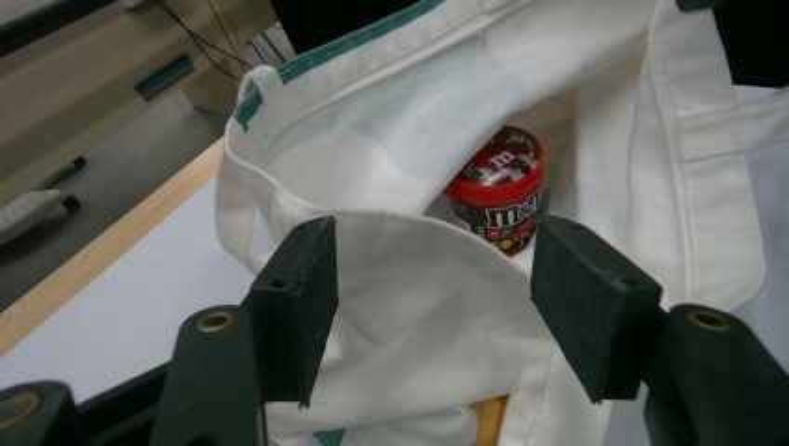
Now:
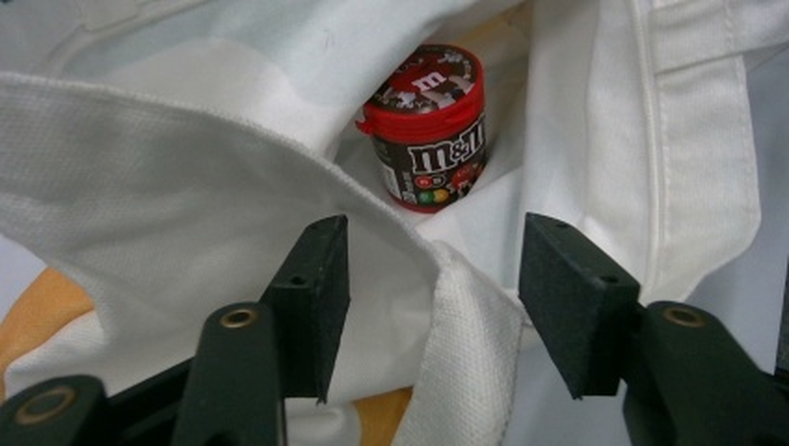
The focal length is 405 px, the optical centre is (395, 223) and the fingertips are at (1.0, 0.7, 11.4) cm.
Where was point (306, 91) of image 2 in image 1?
[407, 168]
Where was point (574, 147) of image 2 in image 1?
[618, 210]
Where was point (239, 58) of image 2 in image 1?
[353, 141]
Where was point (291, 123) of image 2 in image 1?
[396, 192]
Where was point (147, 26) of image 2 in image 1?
[297, 125]
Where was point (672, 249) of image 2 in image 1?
[702, 292]
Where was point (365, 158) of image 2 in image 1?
[447, 215]
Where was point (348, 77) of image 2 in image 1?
[443, 158]
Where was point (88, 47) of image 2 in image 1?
[267, 147]
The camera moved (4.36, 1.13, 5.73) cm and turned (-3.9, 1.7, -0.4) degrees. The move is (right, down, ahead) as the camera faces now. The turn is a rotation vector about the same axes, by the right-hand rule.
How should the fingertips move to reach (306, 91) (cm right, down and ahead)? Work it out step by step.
In image 1: (407, 168)
Lens distortion: small
Corrected for the turn = (407, 168) rotated by (3.9, -1.7, 0.4) degrees = (396, 140)
Disparity in x = 396 − 306 = 90 px
Pixels from centre = 396 − 395 = 1 px
Depth = (focal length × move right − pixels from centre × move ahead) ÷ disparity = (405 × 4.36 − 1 × 5.73) ÷ 90 = (1765.8 − 5.73) ÷ 90 = 1760.07 ÷ 90 = 19.6 cm
Right of the camera = (x − centre x) × depth ÷ focal length = (306 − 395) × 19.6 ÷ 405 = -4.3 cm
Down from the camera = (y − centre y) × depth ÷ focal length = (91 − 223) × 19.6 ÷ 405 = -6.4 cm
Offset = (right, down, depth) − fingertips = (-4.3, -6.4, 19.6) − (1.0, 0.7, 11.4) = (-5.3, -7.1, 8.2) cm
Is that point where the fingertips would close? no
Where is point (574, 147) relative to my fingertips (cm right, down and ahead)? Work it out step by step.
In image 1: (618, 210)
Lens distortion: small
Corrected for the turn = (618, 210) rotated by (3.9, -1.7, 0.4) degrees = (604, 184)
Disparity in y = 184 − 147 = 37 px
Pixels from centre = 184 − 223 = -39 px
Depth = (focal length × move down − pixels from centre × move ahead) ÷ disparity = (405 × 1.13 − (-39) × 5.73) ÷ 37 = (457.65 − (-223.47)) ÷ 37 = 681.12 ÷ 37 = 18.4 cm
Right of the camera = (x − centre x) × depth ÷ focal length = (574 − 395) × 18.4 ÷ 405 = 8.1 cm
Down from the camera = (y − centre y) × depth ÷ focal length = (147 − 223) × 18.4 ÷ 405 = -3.5 cm
Offset = (right, down, depth) − fingertips = (8.1, -3.5, 18.4) − (1.0, 0.7, 11.4) = (7.1, -4.2, 7.0) cm
Is that point where the fingertips would close? no
